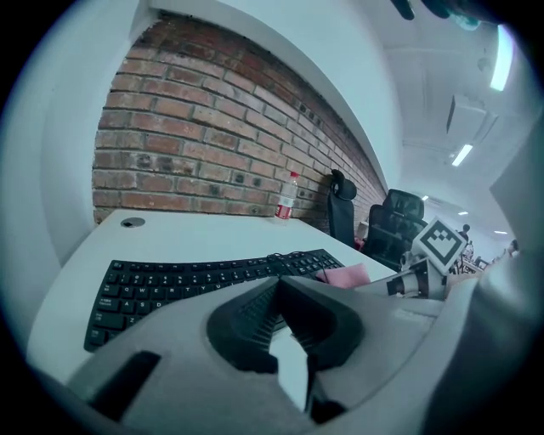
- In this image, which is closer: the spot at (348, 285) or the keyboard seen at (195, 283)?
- The keyboard seen at (195, 283) is closest.
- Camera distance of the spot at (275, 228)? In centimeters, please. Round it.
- The camera is 50 centimeters from the spot at (275, 228).
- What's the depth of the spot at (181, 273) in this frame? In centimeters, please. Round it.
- It's roughly 14 centimeters from the lens.
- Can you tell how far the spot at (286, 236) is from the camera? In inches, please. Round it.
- I'd say 17 inches.
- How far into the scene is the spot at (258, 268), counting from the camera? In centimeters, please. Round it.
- Approximately 20 centimeters.
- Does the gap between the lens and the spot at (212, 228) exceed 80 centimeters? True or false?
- false
